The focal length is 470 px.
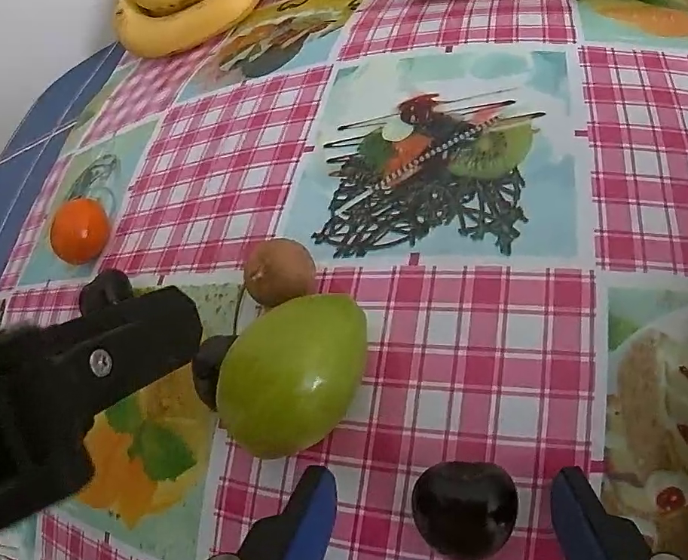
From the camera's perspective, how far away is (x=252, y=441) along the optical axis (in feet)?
0.42

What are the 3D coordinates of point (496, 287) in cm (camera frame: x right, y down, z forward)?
(5.0, 0.2, 14.6)

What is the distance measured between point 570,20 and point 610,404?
7.74 inches

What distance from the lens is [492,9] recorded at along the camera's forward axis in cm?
21.9

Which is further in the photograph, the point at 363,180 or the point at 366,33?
the point at 366,33

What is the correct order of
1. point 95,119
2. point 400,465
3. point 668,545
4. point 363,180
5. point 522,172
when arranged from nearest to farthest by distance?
point 668,545 < point 400,465 < point 522,172 < point 363,180 < point 95,119

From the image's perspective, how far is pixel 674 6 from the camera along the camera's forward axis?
0.595 ft

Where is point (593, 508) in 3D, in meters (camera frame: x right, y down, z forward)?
(0.051, 0.047, 0.077)

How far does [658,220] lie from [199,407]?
186 mm

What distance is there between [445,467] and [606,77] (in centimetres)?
17.9

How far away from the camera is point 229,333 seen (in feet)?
0.60

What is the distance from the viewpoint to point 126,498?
6.69 inches

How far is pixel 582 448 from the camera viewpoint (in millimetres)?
113

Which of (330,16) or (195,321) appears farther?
(330,16)

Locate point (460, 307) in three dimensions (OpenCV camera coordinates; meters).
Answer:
(0.038, 0.009, 0.148)

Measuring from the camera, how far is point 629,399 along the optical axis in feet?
0.37

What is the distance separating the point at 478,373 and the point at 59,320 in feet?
0.80

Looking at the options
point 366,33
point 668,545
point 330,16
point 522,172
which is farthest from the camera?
point 330,16

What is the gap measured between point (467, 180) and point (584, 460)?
0.361 ft

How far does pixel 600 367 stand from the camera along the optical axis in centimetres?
12.2

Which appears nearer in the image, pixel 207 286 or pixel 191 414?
pixel 191 414

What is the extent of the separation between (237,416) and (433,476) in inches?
2.28

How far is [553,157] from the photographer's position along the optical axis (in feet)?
0.53
